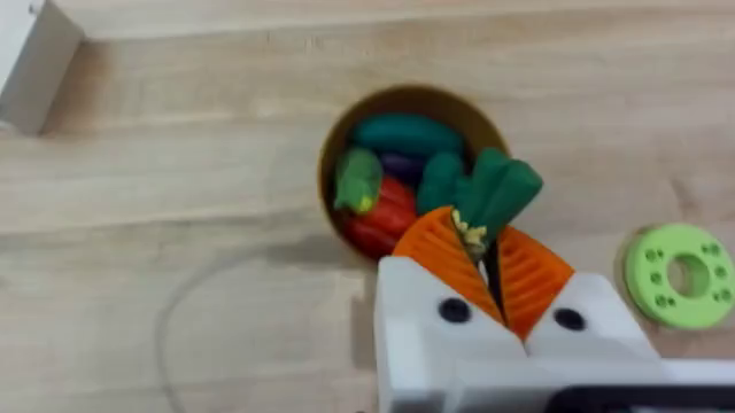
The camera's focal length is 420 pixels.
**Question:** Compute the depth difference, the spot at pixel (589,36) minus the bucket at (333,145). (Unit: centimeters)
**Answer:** 12.3

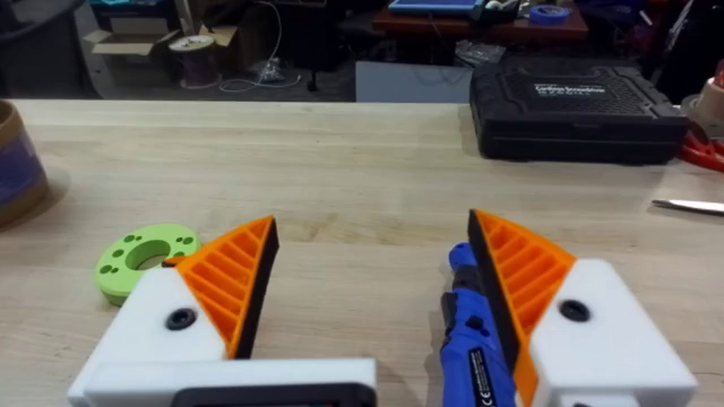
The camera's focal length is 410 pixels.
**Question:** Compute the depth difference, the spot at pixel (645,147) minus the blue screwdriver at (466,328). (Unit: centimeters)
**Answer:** 19.6

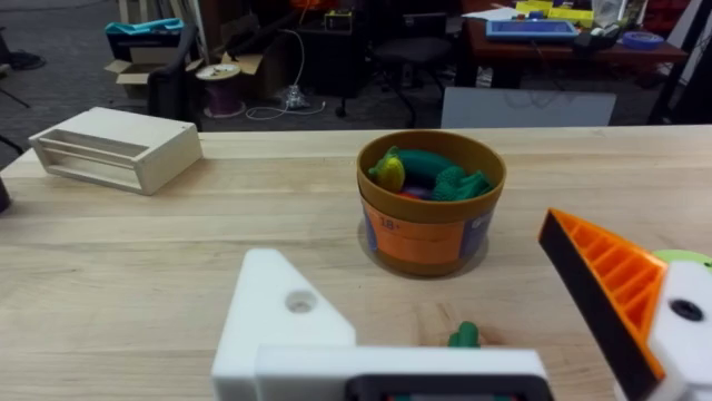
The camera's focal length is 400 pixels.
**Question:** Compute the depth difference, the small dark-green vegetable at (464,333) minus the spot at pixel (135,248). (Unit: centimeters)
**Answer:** -12.6

